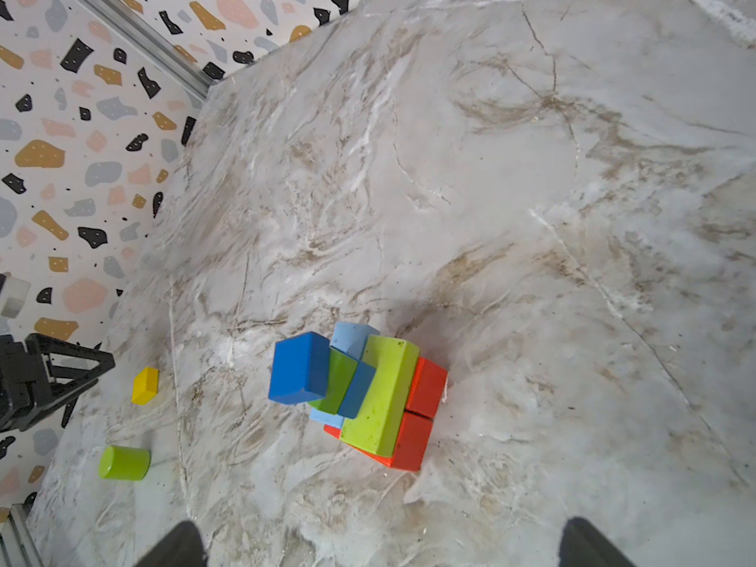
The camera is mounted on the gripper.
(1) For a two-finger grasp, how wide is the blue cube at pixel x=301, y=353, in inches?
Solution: 1.2 inches
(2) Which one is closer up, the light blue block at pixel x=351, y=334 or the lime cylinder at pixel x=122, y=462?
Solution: the light blue block
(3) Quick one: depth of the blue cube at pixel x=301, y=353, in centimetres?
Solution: 21.6 centimetres
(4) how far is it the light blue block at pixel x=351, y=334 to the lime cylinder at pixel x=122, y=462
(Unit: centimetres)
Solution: 32.0 centimetres
